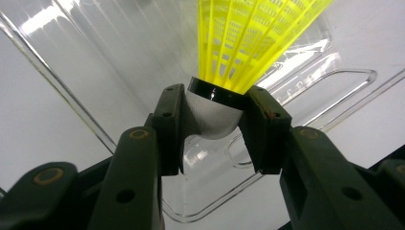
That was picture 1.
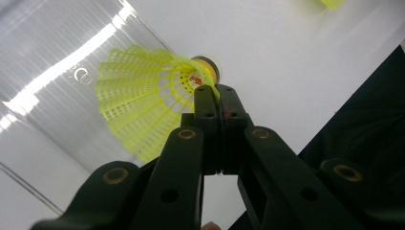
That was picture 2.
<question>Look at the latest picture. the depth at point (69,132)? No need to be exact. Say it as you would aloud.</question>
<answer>Two hundred twenty-nine millimetres.</answer>
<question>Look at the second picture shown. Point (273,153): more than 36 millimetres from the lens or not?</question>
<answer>Yes.</answer>
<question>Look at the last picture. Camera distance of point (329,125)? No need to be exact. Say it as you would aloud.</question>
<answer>Three hundred thirty-seven millimetres.</answer>
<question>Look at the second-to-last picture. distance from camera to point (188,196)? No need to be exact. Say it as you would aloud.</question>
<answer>One hundred seventy-seven millimetres.</answer>
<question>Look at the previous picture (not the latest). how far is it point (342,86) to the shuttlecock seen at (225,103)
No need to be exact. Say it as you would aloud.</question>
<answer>One hundred forty millimetres.</answer>
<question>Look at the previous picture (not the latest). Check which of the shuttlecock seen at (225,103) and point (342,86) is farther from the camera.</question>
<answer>Point (342,86).</answer>
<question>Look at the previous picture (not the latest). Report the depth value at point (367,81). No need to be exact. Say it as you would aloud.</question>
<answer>One hundred seventy-nine millimetres.</answer>
